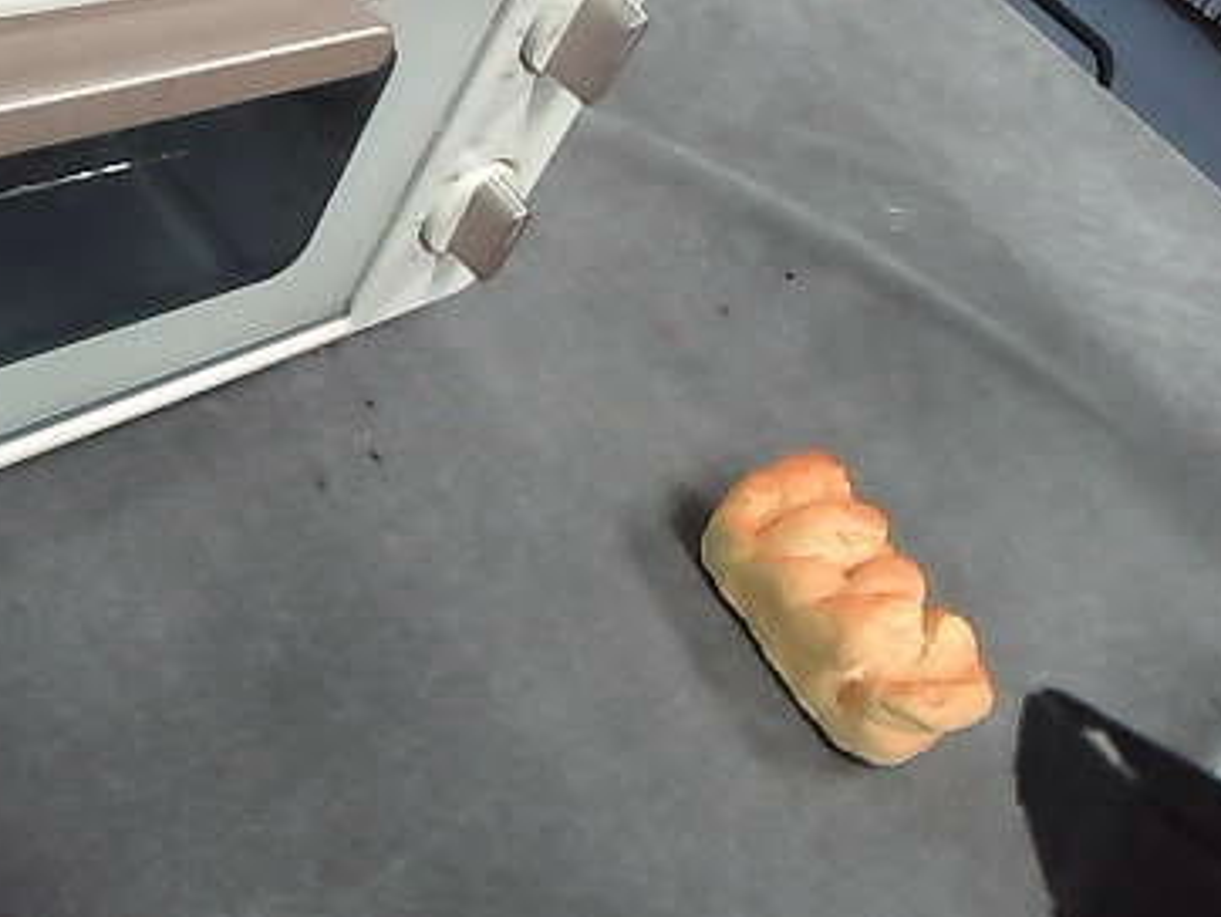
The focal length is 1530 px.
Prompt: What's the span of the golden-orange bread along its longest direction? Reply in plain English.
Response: The real-world length of the golden-orange bread comes to approximately 10.2 cm.

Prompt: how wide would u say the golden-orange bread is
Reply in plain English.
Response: Measured across, the golden-orange bread comes to 5.7 cm.

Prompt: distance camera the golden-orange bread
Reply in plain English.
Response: Along the camera's viewing axis, the golden-orange bread is 47.4 cm out.

